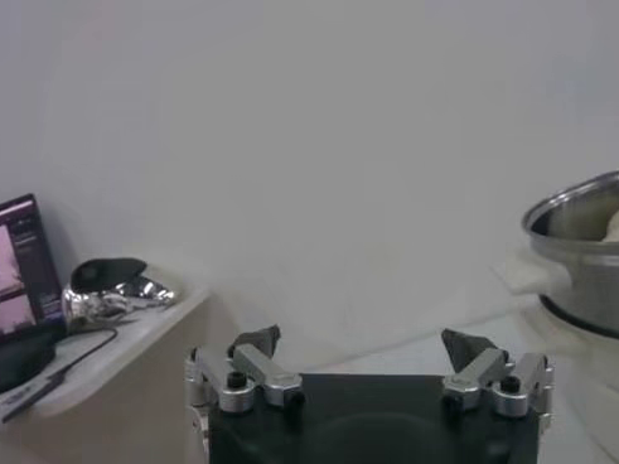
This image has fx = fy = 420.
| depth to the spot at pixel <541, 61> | 58.4 cm. |
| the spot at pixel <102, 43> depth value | 71.0 cm. |
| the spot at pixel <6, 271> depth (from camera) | 77.7 cm. |
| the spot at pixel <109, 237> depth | 77.3 cm. |
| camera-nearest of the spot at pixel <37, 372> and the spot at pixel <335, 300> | The spot at pixel <37, 372>. |
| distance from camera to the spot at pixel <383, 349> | 71.4 cm. |
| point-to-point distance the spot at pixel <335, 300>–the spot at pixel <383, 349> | 12.0 cm. |
